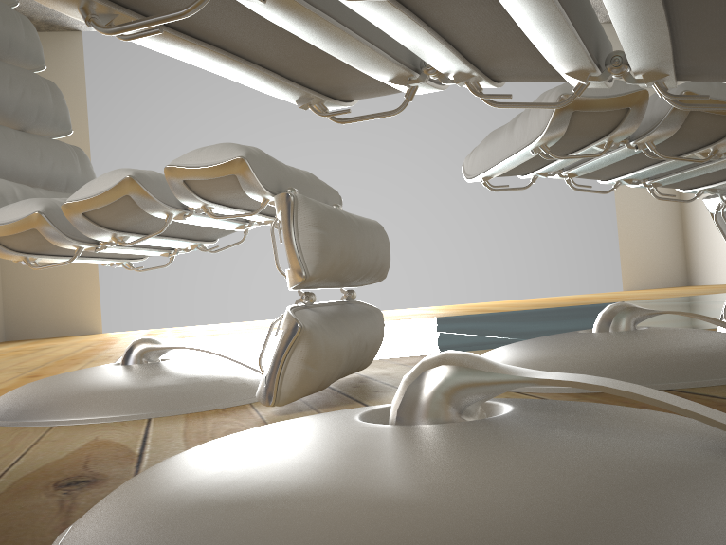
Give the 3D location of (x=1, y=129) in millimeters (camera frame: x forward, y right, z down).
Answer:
(1478, -647, -256)

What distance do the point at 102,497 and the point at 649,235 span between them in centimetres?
761

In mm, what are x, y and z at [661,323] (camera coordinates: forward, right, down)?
(2530, 883, 152)

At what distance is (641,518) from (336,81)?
491 mm

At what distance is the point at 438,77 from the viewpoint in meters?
0.76

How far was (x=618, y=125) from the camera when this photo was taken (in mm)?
1169

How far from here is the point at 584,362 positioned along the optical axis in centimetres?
120

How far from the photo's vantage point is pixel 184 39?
60 centimetres

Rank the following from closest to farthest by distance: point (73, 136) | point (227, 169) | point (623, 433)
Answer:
point (623, 433) → point (227, 169) → point (73, 136)

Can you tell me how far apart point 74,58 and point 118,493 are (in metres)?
6.75

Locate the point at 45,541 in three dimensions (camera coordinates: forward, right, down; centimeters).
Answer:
(58, -22, 19)

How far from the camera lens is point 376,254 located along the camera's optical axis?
145 centimetres

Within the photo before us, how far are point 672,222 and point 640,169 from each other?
6.78 metres

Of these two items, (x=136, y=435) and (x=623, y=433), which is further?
(x=136, y=435)

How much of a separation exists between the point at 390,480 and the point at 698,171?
44.0 inches

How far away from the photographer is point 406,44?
64 cm

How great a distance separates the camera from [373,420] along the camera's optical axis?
0.64 meters

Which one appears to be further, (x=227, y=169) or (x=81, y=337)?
(x=81, y=337)

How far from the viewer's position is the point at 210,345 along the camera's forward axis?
3274 millimetres

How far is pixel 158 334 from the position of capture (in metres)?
5.33

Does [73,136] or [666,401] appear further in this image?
[73,136]

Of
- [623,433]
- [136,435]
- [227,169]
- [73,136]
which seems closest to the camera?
[623,433]

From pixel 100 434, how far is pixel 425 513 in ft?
2.50
